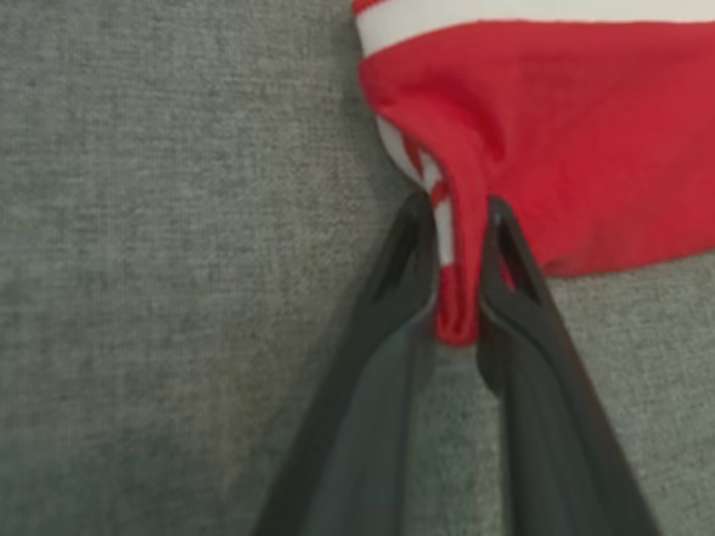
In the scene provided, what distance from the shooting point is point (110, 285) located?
8.4cm

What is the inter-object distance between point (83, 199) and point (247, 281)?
0.024m

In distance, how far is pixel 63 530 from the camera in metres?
0.079

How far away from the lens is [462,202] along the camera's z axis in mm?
89

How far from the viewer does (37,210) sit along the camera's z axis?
83mm

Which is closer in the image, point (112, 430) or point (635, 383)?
point (112, 430)

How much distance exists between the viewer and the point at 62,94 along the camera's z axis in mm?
87

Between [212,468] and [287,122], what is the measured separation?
0.166 ft

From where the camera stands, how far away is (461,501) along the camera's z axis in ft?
0.302

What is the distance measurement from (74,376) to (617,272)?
0.289 ft

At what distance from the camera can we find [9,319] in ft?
0.264

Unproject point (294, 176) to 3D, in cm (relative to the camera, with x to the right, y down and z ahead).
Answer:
(-1.0, -1.4, 9.4)

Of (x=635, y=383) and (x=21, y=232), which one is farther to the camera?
(x=635, y=383)

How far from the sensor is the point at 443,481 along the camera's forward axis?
0.092 m

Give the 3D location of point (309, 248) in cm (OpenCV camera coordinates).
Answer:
(-0.7, -0.3, 9.2)

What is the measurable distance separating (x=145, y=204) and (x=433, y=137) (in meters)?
0.043

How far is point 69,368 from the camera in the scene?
8.1 cm

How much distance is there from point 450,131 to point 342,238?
0.081 ft

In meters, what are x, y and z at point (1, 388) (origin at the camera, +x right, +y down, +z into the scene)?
(-0.042, 0.014, 0.079)

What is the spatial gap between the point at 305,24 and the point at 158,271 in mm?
48
